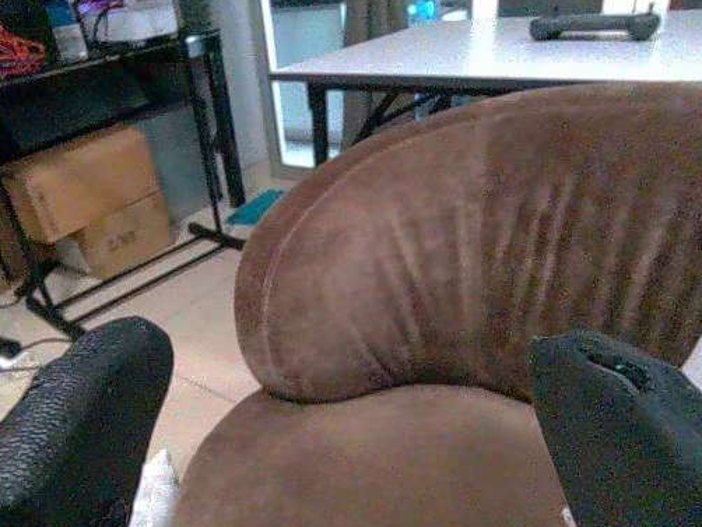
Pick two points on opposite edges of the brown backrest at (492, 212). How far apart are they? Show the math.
Physical size ≈ 37.2 cm
Edge pixels: (490, 100), (496, 391)
Size in the image = √((496 - 490)² + (391 - 100)²) = 291 px
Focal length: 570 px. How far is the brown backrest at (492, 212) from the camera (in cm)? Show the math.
Depth = focal length · physical size / size in the image = 570 · 37.2 / 291 = 72.9 cm
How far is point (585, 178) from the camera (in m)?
0.632
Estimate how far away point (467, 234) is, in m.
0.697
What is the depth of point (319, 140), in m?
1.067
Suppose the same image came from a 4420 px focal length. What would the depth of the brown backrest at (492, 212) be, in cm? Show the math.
Depth = focal length · physical size / size in the image = 4420 · 37.2 / 291 = 565.0 cm
